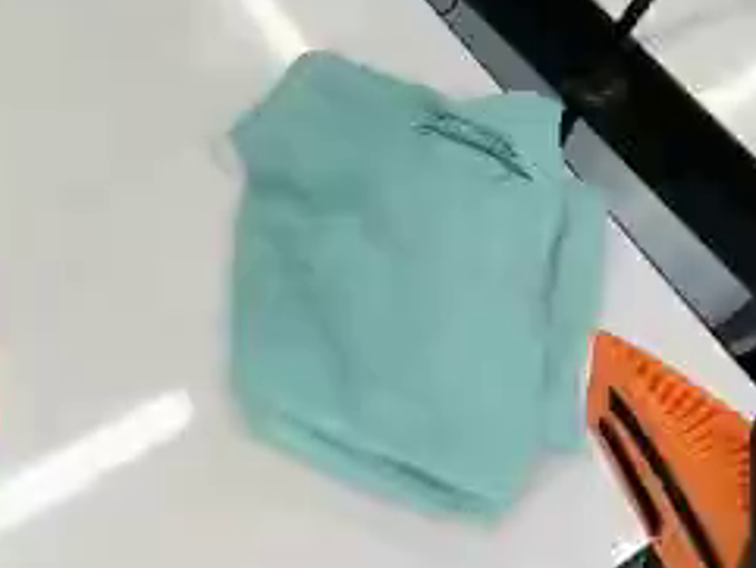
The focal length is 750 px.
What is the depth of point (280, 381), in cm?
35.1
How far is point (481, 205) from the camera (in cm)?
37.2
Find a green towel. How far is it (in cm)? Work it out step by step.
Location: (418, 252)
Edges: (390, 494), (426, 90)
Size in pixels = √((426 - 390)² + (494 - 90)²) = 406 px
Physical size ≈ 20.4 cm
Depth = focal length × physical size / size in pixels = 750 × 20.4 / 406 = 37.7 cm
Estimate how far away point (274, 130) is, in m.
0.40
